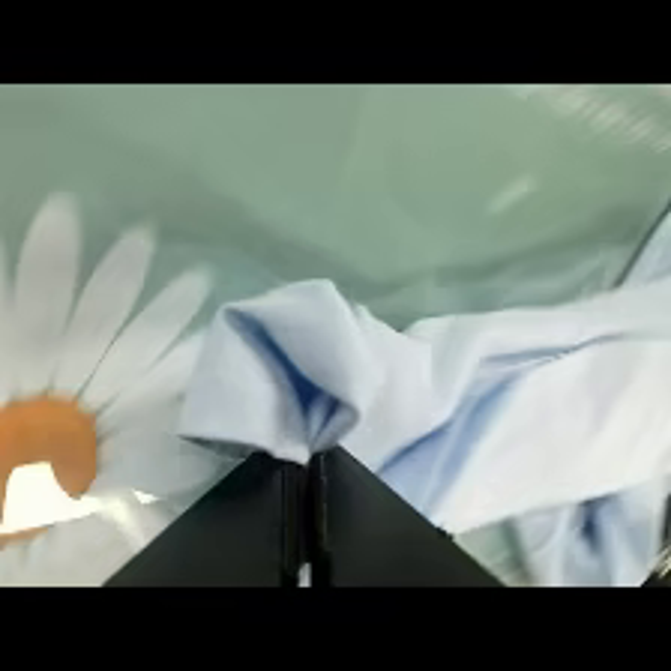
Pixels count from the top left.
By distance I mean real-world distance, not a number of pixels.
Please compute the straight-line distance between the spot at pixel (660, 214) and the spot at pixel (97, 477).
13.0 inches
Please compute the straight-line distance between the spot at pixel (366, 109) and the spot at pixel (534, 103).
3.6 inches
Please compute the straight-line distance between the spot at pixel (169, 501) and the spot at pixel (504, 133).
6.9 inches
Where along the depth axis is the spot at pixel (504, 133), counting from the camera?
10.3 inches
What's the difference between how far the spot at pixel (660, 214) is and how far the spot at pixel (534, 103) is from the camera?
4.8 inches
Give the depth of the spot at pixel (169, 501) relative to the camera.
8.7 inches
Does the gap between the lens and the spot at pixel (97, 477) exceed 14 inches?
no
From where this photo was taken, how far away is the spot at pixel (88, 543)?
8.1 inches
